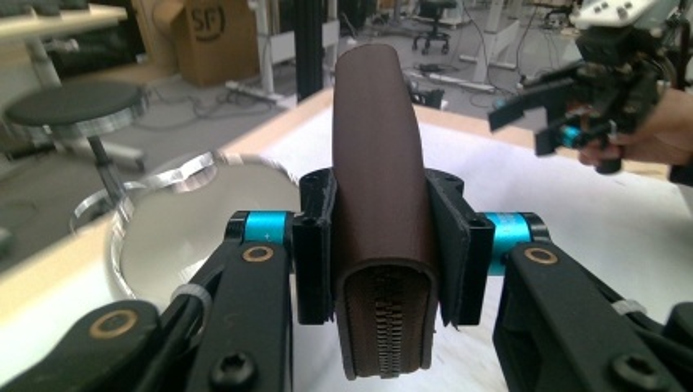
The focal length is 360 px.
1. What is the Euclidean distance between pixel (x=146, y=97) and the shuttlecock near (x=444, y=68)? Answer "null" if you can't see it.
null
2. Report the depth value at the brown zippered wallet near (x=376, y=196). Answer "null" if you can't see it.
approximately 94 mm
